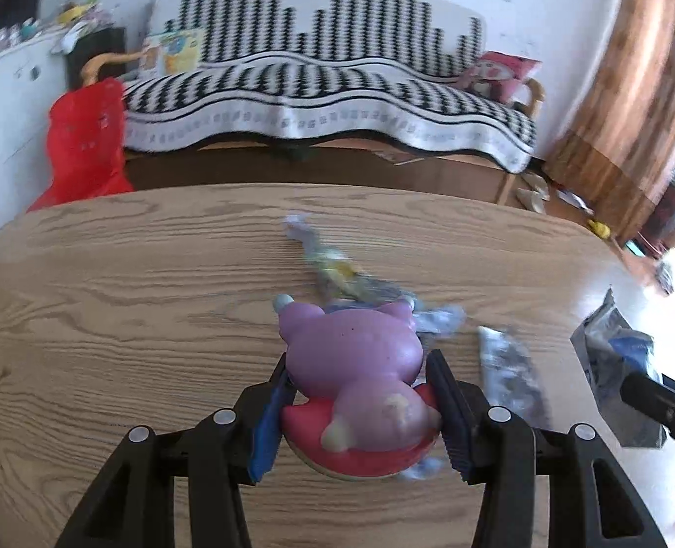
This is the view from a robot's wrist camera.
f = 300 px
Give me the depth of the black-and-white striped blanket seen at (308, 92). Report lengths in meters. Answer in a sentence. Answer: The camera is 0.75 m from the black-and-white striped blanket seen at (308, 92).
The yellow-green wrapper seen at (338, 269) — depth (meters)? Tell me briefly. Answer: Roughly 0.24 m.
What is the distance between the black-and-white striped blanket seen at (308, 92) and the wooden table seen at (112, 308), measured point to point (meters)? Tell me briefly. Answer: About 0.77 m, straight-line.
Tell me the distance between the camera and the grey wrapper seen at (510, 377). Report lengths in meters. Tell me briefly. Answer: Roughly 0.21 m from the viewpoint.
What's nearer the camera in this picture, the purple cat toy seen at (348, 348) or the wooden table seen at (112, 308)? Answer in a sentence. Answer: It's the purple cat toy.
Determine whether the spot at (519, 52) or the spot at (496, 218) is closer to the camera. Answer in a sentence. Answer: The spot at (496, 218) is the nearer one.
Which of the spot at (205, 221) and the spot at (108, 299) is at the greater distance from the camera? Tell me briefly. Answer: Looks like the spot at (205, 221).
